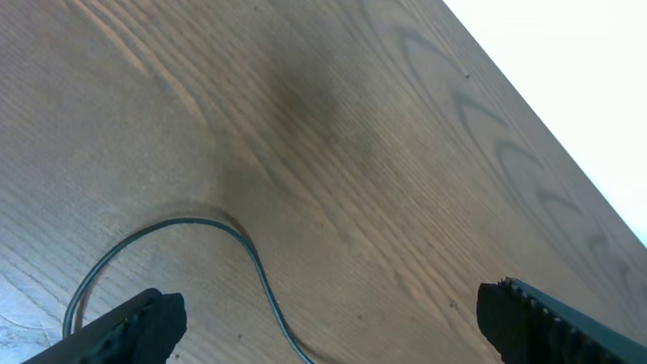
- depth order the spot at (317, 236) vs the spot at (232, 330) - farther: the spot at (317, 236)
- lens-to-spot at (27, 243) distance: 256 millimetres
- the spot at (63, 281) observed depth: 262 millimetres
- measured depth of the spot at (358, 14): 415 millimetres
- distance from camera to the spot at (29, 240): 256 millimetres
